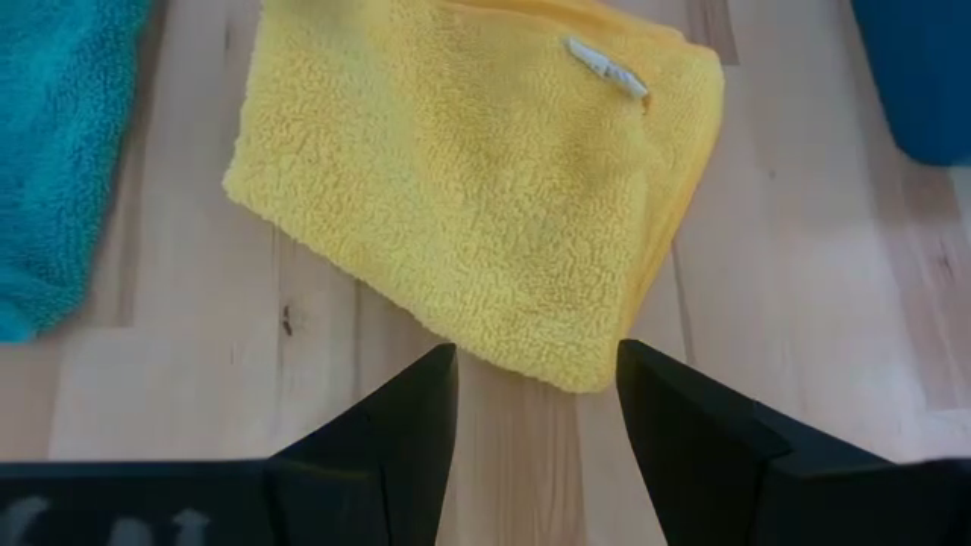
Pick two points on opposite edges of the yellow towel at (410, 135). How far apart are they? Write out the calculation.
True size: about 16.5 cm
Edge pixels: (249, 77), (674, 230)
Apparent size = sqrt((674 - 249)^2 + (230 - 77)^2) = 452 px
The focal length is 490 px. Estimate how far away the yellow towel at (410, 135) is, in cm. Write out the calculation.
Depth = focal length * true size / apparent size = 490 * 16.5 / 452 = 17.9 cm
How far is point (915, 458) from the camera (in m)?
0.183
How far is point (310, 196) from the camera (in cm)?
16.9
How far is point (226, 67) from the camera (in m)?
0.194
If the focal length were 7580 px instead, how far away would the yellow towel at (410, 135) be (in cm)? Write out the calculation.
Depth = focal length * true size / apparent size = 7580 * 16.5 / 452 = 276.7 cm
